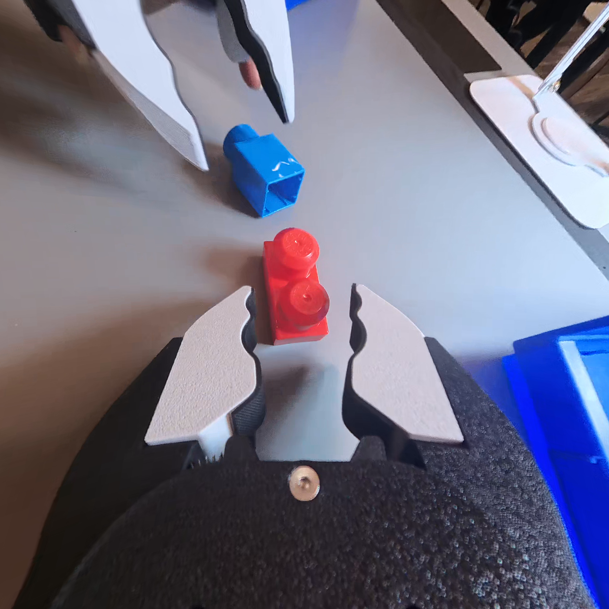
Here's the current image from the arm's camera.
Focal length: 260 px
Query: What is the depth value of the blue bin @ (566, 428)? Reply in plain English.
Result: 139 millimetres from the camera.
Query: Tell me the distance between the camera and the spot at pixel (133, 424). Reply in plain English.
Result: Somewhere near 64 millimetres.
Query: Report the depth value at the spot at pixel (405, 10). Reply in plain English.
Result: The depth is 349 millimetres.
